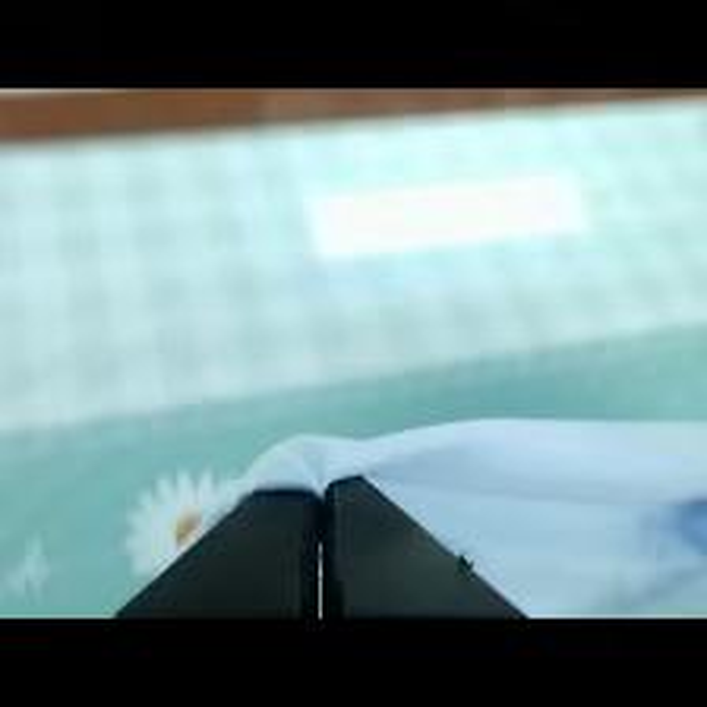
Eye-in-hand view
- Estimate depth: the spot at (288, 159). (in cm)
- roughly 88.1 cm
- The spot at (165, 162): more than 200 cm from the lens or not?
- no
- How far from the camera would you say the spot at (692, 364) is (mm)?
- roughly 821 mm
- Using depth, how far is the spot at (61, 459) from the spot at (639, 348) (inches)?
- roughly 23.6 in
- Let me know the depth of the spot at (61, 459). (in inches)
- roughly 26.3 in
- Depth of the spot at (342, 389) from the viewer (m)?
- roughly 0.748 m
